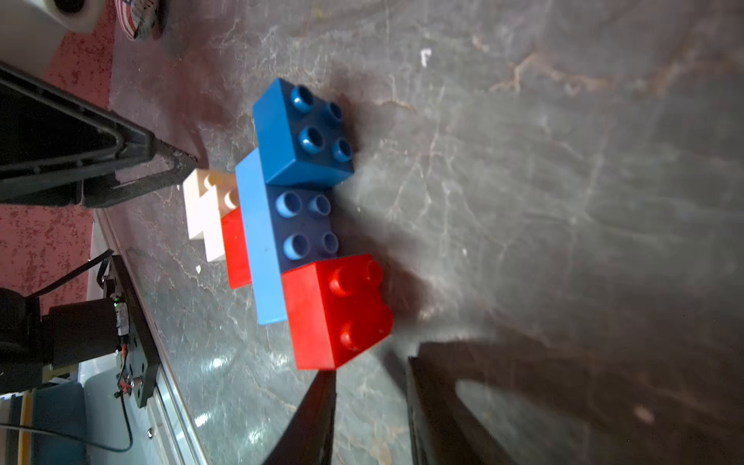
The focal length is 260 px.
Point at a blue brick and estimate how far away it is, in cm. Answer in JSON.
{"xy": [303, 165], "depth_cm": 9.4}
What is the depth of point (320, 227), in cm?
11.1
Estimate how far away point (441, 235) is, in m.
0.091
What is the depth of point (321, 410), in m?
0.070
